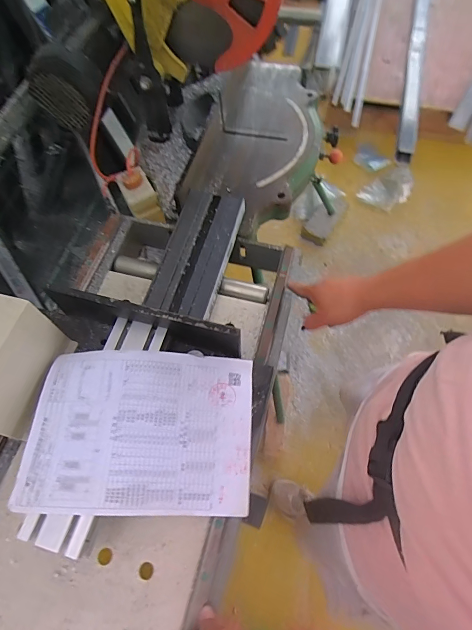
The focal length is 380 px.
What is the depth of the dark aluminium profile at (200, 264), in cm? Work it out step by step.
Edge pixels: (224, 195), (182, 316)
True size ≈ 23.4 cm
Size in pixels = √((224 − 182)² + (316 − 195)²) = 128 px
Distance from the camera = focal length × true size ÷ size in pixels = 380 × 23.4 ÷ 128 = 69.5 cm
